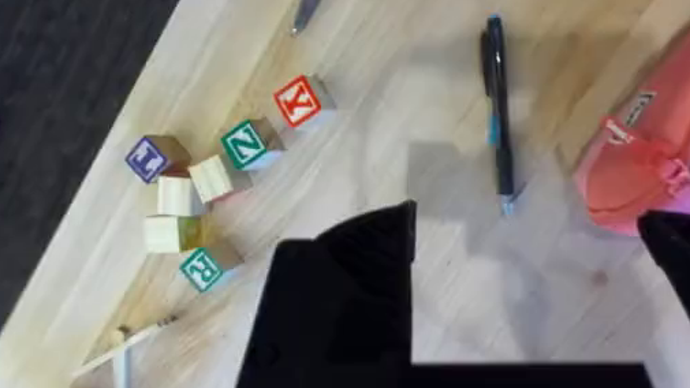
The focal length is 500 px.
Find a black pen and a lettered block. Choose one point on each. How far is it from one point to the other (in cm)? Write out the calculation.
Black pen: pixel (493, 36), depth ≈ 35.8 cm
Lettered block: pixel (160, 153), depth ≈ 39.2 cm
Gap across the image ≈ 26.9 cm
Depth gap = 39.2 - 35.8 = 3.4 cm
Straight-line distance = sqrt(gap across the image^2 + depth gap^2) = sqrt(26.9^2 + 3.4^2) = 27.1 cm
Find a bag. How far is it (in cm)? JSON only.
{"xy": [636, 178], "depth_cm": 27.8}
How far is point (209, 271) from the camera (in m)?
0.388
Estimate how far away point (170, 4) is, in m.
1.403
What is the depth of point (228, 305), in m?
0.420
